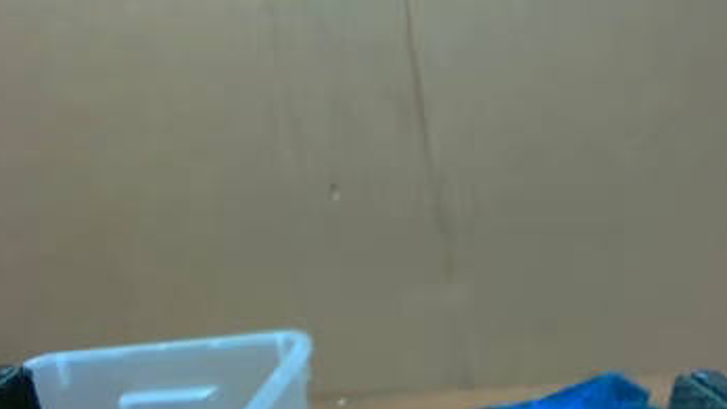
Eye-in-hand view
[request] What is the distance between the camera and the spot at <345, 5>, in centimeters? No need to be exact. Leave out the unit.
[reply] 62
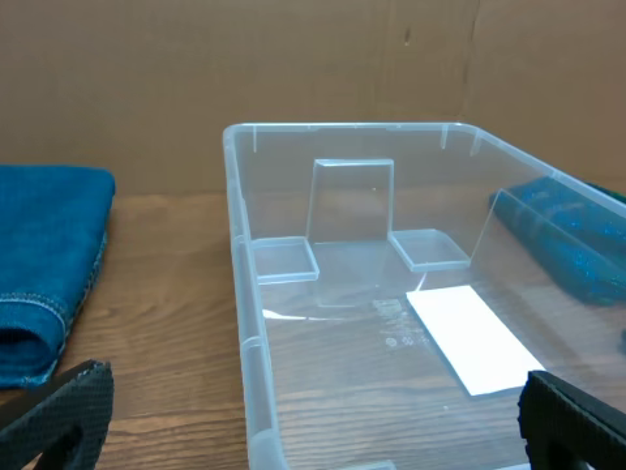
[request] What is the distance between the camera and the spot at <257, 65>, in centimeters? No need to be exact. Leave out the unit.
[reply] 54
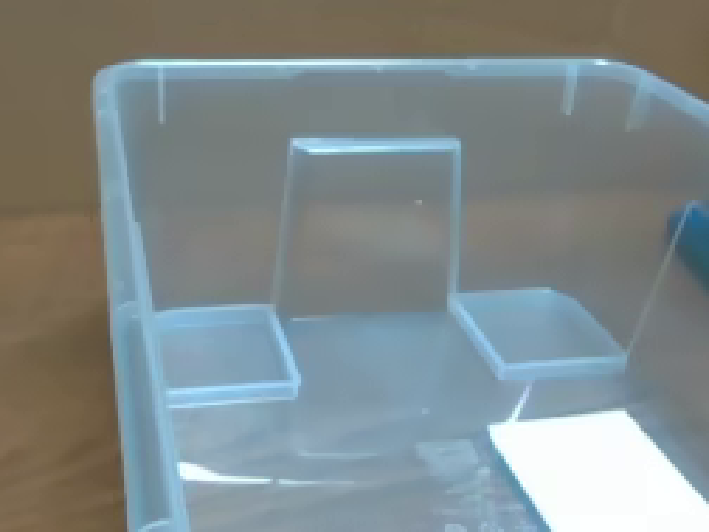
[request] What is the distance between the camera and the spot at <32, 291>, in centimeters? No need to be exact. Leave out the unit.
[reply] 49
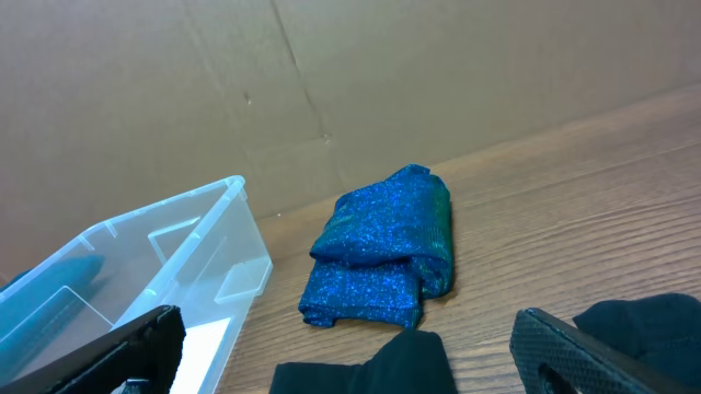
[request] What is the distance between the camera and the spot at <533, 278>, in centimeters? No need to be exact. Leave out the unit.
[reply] 33
